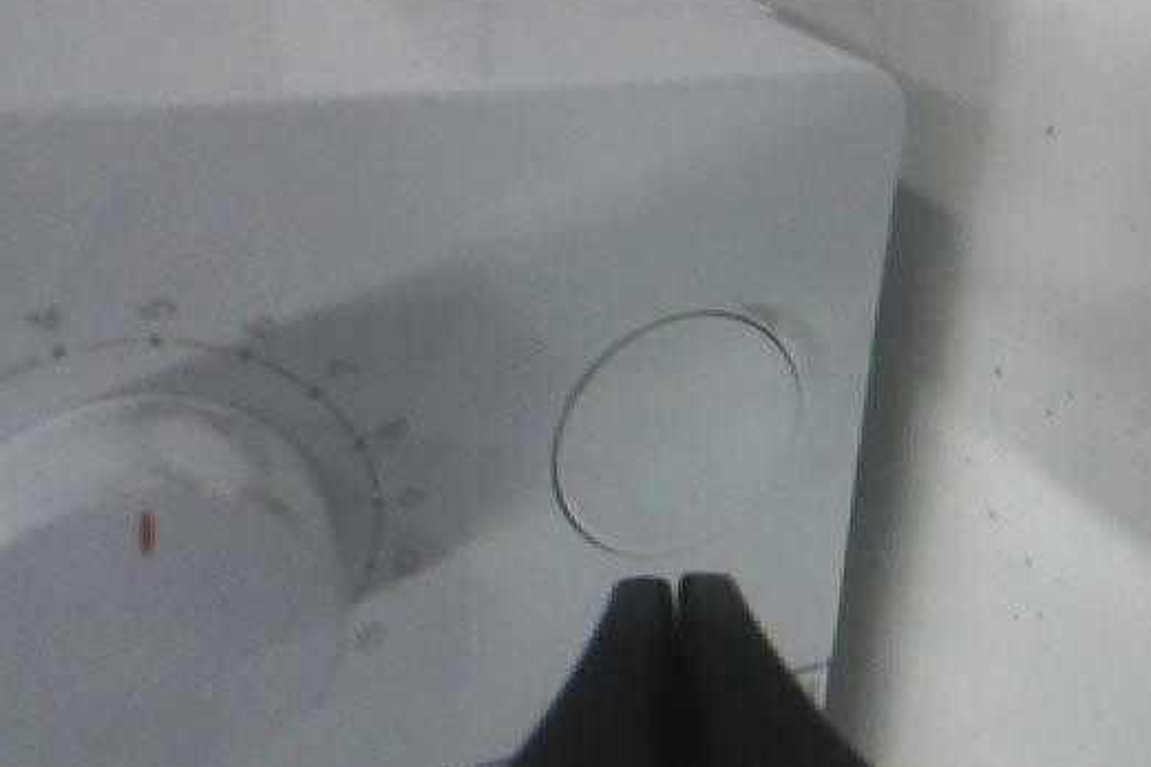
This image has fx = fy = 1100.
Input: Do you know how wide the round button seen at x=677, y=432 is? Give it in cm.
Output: My estimate is 3.5 cm.
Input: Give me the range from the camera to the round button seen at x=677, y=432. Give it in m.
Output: Roughly 0.142 m.
